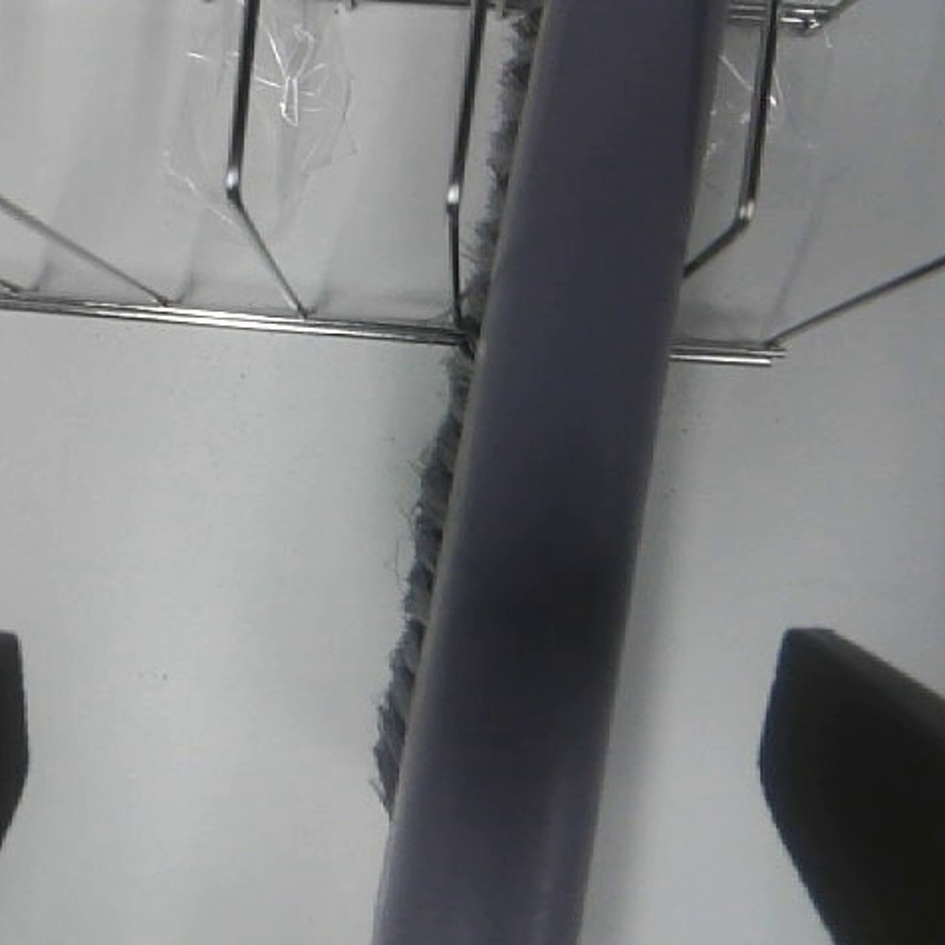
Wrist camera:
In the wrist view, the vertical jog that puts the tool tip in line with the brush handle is 1.2 centimetres up.
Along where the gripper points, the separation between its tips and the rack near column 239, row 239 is 15.6 centimetres.
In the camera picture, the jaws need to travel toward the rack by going up.
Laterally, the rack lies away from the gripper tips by 3.7 centimetres to the left.
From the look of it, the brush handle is 14.7 centimetres from the camera.
